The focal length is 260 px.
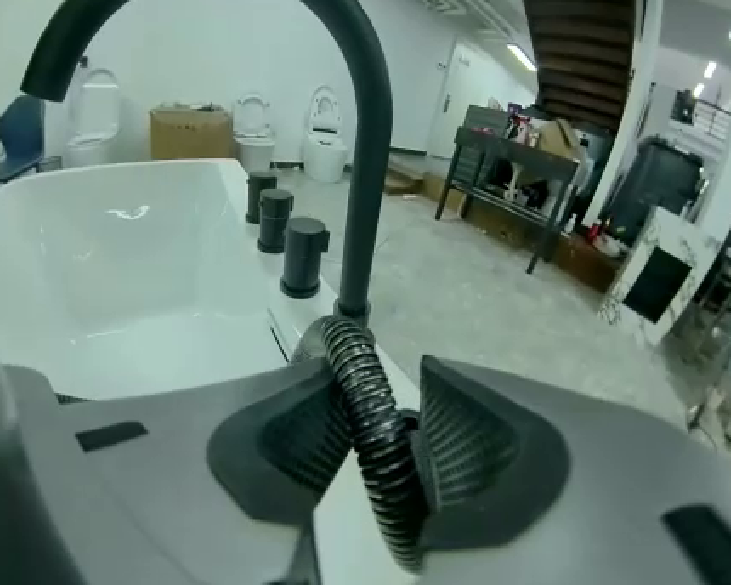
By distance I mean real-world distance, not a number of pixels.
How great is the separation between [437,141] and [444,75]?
110.9 cm

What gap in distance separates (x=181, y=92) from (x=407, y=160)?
2983mm

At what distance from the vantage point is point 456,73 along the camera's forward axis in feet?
9.78

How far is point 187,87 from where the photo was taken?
64.06 inches

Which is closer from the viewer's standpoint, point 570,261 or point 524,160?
point 524,160

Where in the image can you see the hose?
(369,434)

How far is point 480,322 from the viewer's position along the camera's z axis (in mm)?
1192

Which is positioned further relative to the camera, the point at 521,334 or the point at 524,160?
the point at 524,160

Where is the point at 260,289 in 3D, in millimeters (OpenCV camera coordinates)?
(-132, 0, 321)

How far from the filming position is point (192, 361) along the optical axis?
65.9 cm

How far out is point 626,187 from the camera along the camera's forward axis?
138.0 centimetres

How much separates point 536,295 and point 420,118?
10.565 ft

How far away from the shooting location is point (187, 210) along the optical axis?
684 millimetres

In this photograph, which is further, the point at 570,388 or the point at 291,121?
the point at 291,121

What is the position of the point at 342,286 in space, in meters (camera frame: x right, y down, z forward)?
(-0.019, -0.005, 0.213)

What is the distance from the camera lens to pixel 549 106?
8.485 ft

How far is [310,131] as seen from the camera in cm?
241.1

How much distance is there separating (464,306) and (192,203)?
1.24m

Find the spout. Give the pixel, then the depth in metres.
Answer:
(369, 67), 0.110 metres
